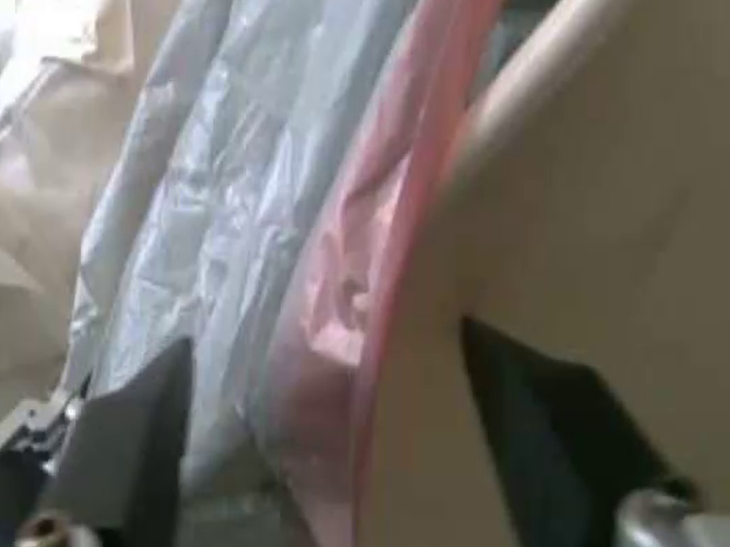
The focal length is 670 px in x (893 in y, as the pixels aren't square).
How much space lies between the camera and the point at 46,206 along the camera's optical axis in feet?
1.740

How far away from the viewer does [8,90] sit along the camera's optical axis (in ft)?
2.037

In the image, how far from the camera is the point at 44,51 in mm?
605

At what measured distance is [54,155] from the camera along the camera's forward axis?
0.561 m

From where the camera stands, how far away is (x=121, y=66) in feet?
2.034

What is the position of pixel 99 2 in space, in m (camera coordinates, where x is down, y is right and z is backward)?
(-0.195, -0.254, -0.618)

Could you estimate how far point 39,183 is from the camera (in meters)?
0.545

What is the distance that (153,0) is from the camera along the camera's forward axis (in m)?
0.675

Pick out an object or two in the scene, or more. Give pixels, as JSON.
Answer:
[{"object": "bin", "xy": [718, 268]}, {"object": "pink band", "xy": [389, 268]}]

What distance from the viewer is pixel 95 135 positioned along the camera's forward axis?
0.595 m
